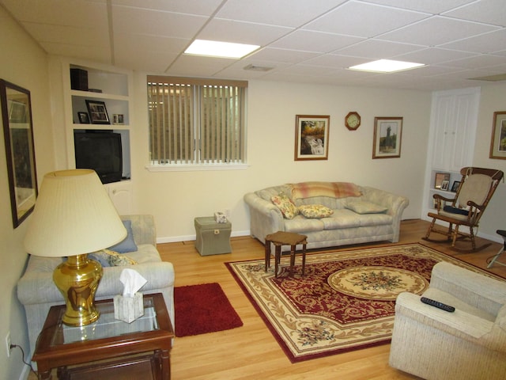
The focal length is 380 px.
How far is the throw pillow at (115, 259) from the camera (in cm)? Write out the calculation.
Opposite edges: (89, 254), (136, 263)
True size across the view ~ 37.7 cm
Apparent size = sqrt((136 - 89)**2 + (263 - 254)**2) = 48 px
Distance = focal length * true size / apparent size = 380 * 37.7 / 48 = 298.5 cm
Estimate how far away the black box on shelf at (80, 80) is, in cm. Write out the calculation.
Opposite edges: (79, 68), (79, 90)
True size across the view ~ 26.1 cm
Apparent size = 90 - 68 = 22 px
Distance = focal length * true size / apparent size = 380 * 26.1 / 22 = 450.8 cm
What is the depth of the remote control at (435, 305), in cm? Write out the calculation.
Opposite edges: (420, 298), (454, 311)
True size across the view ~ 24.9 cm
Apparent size = sqrt((454 - 420)**2 + (311 - 298)**2) = 36 px
Distance = focal length * true size / apparent size = 380 * 24.9 / 36 = 262.8 cm
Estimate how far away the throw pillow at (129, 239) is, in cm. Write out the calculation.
Opposite edges: (123, 219), (123, 253)
True size across the view ~ 33.2 cm
Apparent size = 253 - 219 = 34 px
Distance = focal length * true size / apparent size = 380 * 33.2 / 34 = 371.1 cm
